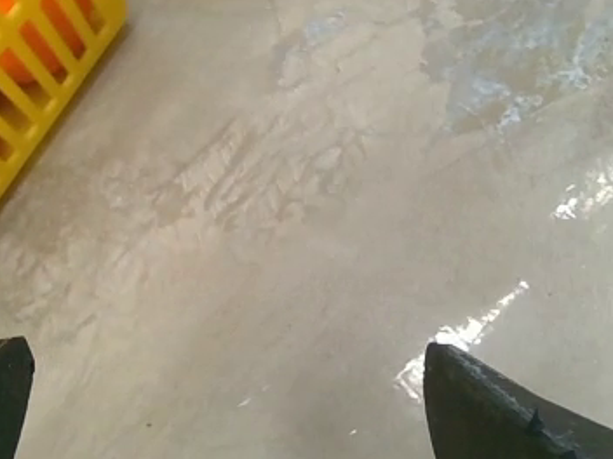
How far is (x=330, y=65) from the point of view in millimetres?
299

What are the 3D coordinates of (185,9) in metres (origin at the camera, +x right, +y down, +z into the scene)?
(-0.059, -0.107, 0.328)

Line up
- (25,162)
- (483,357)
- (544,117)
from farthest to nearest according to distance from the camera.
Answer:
(25,162) → (544,117) → (483,357)

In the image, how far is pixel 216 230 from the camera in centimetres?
28.4

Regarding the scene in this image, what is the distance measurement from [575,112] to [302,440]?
0.533 feet

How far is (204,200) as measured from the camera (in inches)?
11.41

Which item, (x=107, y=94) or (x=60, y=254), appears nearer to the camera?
(x=60, y=254)

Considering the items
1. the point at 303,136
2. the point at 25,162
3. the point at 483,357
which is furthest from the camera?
the point at 25,162

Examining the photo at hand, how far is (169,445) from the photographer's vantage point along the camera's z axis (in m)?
0.257

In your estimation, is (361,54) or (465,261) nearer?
(465,261)

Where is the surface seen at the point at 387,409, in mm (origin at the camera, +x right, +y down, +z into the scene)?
(29, 65, 245)

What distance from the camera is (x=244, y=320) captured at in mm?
268

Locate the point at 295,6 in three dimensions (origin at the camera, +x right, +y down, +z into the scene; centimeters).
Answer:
(-0.6, -10.2, 31.4)

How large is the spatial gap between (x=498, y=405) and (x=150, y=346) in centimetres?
19.1

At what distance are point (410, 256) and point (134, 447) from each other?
130mm

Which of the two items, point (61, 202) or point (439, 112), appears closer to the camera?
point (439, 112)

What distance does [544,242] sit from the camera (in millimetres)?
253

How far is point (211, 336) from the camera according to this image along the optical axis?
268 mm

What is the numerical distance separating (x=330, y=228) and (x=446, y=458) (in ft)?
0.496

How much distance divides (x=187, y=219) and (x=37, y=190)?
80 millimetres

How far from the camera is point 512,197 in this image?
0.262m

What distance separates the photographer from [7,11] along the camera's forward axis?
257 millimetres

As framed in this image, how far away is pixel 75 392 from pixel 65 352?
0.018 m
